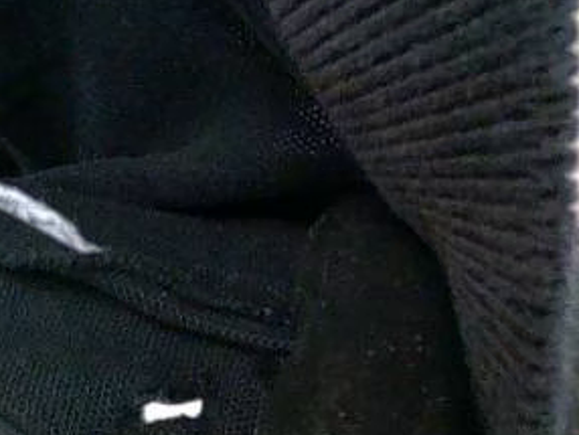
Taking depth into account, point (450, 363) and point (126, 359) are 4.8cm apart.
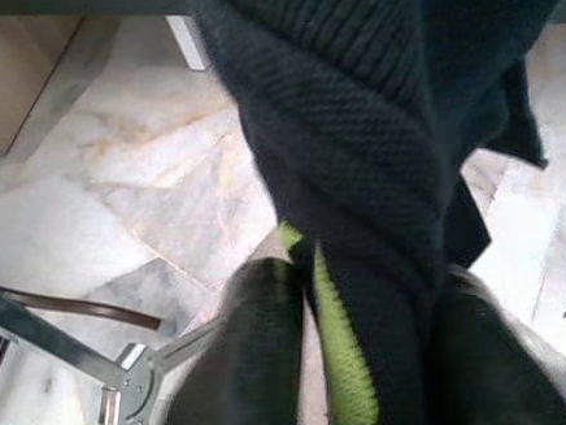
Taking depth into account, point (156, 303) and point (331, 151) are 87.4cm apart.
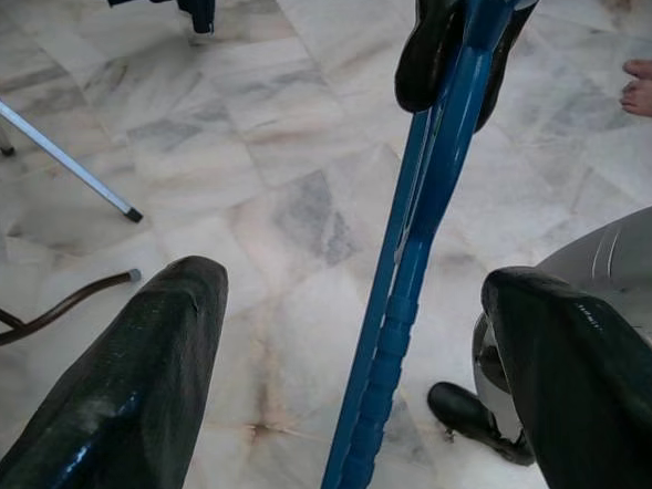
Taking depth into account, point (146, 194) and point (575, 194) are 98.7cm apart.
